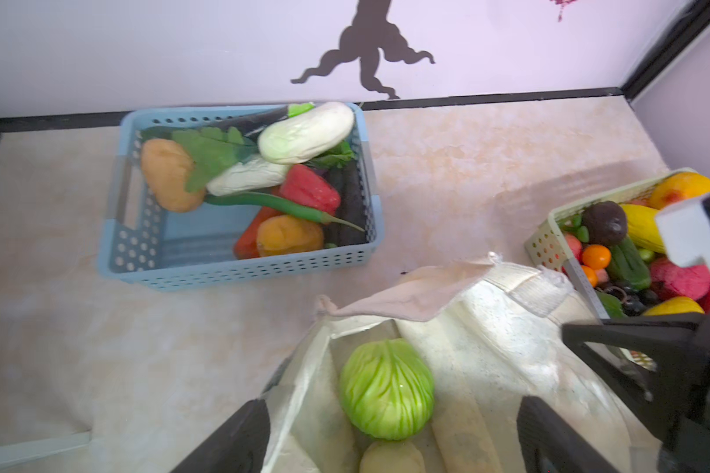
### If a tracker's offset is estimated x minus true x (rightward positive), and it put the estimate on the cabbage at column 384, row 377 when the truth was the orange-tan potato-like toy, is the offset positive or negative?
positive

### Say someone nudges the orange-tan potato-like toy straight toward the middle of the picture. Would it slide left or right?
right

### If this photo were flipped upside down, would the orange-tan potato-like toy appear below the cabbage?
yes

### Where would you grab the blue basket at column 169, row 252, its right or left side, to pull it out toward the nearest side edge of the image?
left

